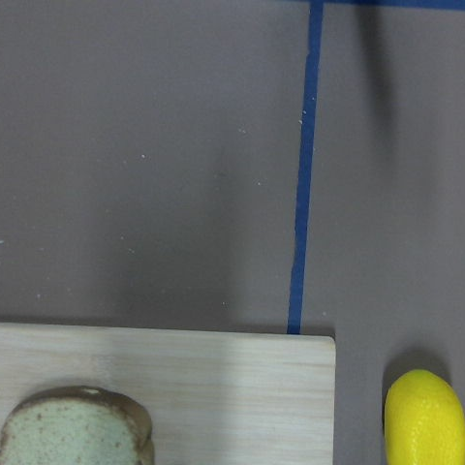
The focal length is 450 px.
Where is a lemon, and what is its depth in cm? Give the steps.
Location: (425, 433)
Endpoints: (385, 417), (463, 417)
Size in the image = 463 − 385 = 78 px
True size ≈ 5.1 cm
Depth = focal length × true size ÷ size in the image = 450 × 5.1 ÷ 78 = 29.4 cm
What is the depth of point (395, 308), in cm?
33.7
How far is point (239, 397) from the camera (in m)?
0.316
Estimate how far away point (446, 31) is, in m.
0.344
